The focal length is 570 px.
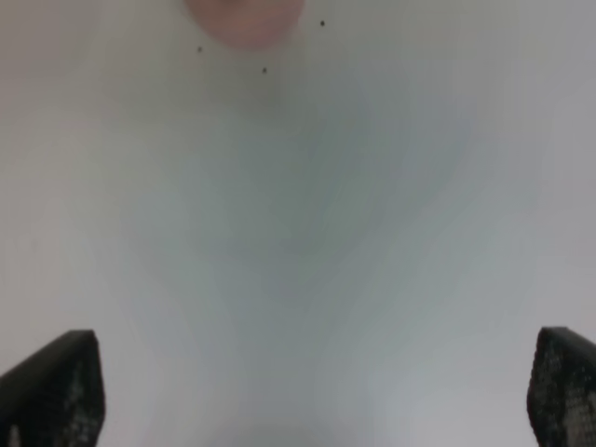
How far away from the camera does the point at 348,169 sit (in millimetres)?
309

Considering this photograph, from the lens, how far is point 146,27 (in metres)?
0.30

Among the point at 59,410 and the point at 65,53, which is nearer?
the point at 59,410

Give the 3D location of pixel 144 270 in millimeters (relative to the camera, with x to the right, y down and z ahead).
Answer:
(-83, 25, 304)

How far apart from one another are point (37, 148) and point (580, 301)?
0.998 ft

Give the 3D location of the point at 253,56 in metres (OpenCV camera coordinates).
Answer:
(-0.025, -0.090, 0.305)

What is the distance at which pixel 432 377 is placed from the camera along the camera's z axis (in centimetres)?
31.2

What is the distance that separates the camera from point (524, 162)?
313 mm

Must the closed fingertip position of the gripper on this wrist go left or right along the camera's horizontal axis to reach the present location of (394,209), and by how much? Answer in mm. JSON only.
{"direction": "right", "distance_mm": 49}

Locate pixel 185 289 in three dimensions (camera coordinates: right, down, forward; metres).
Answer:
(-0.061, 0.035, 0.305)

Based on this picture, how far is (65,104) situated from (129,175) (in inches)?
1.96

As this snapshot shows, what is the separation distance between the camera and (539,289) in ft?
1.03

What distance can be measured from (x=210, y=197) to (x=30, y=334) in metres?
0.12

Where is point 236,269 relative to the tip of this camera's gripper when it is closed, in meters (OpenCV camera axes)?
(-0.037, -0.005, 0.186)

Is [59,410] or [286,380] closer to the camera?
[59,410]

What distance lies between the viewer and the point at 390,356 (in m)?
0.31

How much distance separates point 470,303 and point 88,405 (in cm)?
25.3

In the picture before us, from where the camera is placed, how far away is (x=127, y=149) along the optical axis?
304mm

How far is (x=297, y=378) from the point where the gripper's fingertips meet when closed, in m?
0.20

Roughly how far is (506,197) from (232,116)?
15.6cm

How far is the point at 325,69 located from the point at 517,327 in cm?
17.6

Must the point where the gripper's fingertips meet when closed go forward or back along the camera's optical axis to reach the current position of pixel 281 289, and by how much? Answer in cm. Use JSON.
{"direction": "forward", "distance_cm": 18.8}

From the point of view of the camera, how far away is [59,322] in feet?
0.99

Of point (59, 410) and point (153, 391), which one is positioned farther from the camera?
point (153, 391)

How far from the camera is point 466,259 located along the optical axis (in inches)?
12.29
